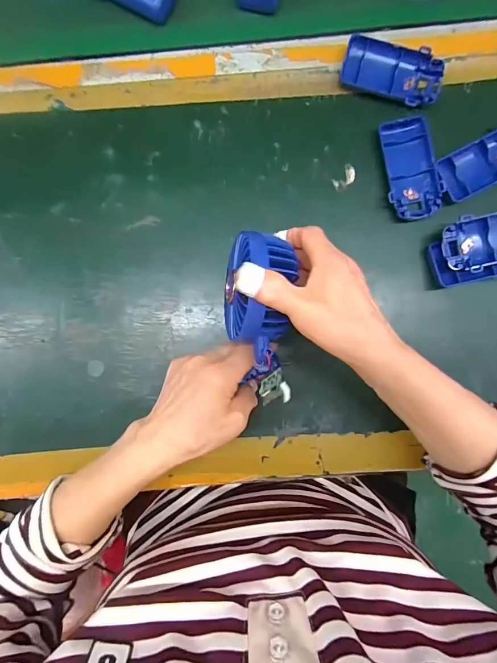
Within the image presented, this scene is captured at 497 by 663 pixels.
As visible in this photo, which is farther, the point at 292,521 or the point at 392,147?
the point at 392,147

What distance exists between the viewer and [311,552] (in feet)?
0.819

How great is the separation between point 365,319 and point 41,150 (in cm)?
35.5

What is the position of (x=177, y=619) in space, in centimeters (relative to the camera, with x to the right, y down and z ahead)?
(-4.4, 17.8, 22.1)

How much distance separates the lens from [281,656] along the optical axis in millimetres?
193

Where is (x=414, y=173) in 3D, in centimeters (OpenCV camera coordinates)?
(16.1, -15.3, 34.8)

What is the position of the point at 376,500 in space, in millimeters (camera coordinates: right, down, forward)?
(150, 197, 417)

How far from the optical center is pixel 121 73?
0.363m

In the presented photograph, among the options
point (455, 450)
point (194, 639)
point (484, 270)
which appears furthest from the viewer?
point (484, 270)

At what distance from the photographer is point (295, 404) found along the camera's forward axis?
0.350m

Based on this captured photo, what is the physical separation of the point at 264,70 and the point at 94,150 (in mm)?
186

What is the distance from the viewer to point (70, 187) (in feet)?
1.164

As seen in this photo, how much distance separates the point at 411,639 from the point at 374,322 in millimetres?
188

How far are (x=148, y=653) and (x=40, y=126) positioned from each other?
44.7 centimetres

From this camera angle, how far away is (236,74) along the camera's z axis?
0.354 meters

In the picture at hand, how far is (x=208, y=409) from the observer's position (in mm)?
262

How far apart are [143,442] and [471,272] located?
323mm

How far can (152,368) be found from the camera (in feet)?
1.177

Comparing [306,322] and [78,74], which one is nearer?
[306,322]

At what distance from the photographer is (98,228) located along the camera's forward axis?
35.5cm

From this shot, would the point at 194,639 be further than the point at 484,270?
No

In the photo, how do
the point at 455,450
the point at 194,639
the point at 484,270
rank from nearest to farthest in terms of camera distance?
the point at 194,639 → the point at 455,450 → the point at 484,270

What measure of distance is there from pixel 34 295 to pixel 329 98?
1.168 ft
